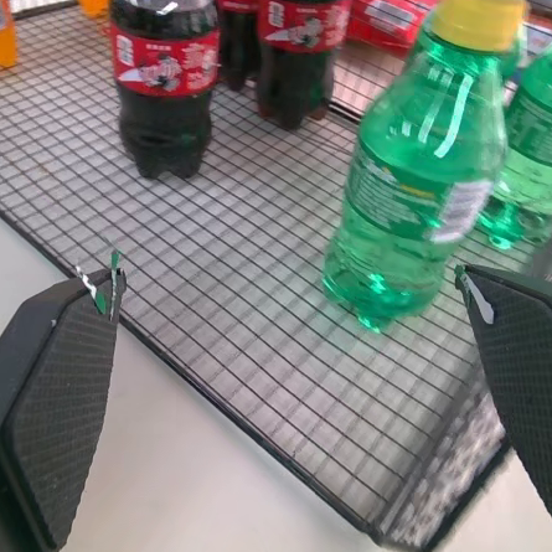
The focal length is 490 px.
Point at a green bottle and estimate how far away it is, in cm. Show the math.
Pixel: (424, 169)
Edges: (362, 119), (501, 156)
Apparent size = √((501 - 362)² + (156 - 119)²) = 144 px
Real size ≈ 5.6 cm
Distance = focal length · real size / apparent size = 490 · 5.6 / 144 = 19.1 cm
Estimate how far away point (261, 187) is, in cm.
34.7
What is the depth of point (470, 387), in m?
0.253
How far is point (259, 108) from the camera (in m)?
0.375
